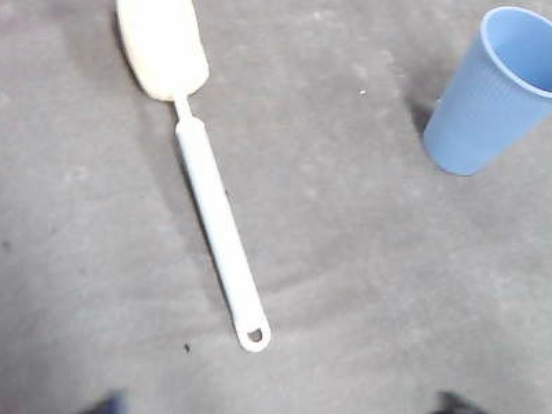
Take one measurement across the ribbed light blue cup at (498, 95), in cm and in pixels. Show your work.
Physical span ≈ 6.6 cm
Endpoints: (455, 73), (540, 118)
Apparent span = √((540 − 455)² + (118 − 73)²) = 96 px
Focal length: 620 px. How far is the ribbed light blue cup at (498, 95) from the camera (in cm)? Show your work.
Depth = focal length × physical span / apparent span = 620 × 6.6 / 96 = 42.6 cm
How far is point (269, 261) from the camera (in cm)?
41.9
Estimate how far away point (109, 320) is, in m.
0.368
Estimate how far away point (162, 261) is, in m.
0.397
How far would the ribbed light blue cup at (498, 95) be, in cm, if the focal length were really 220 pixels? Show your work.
Depth = focal length × physical span / apparent span = 220 × 6.6 / 96 = 15.1 cm
